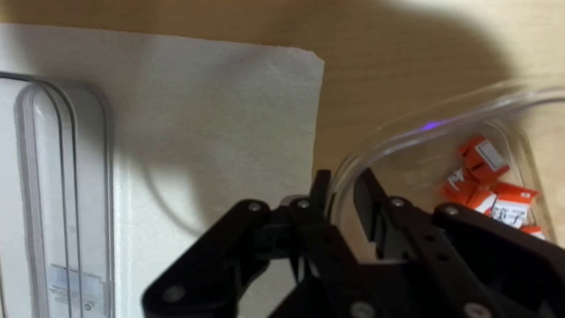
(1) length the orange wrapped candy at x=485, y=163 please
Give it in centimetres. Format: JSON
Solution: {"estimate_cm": 2.7}
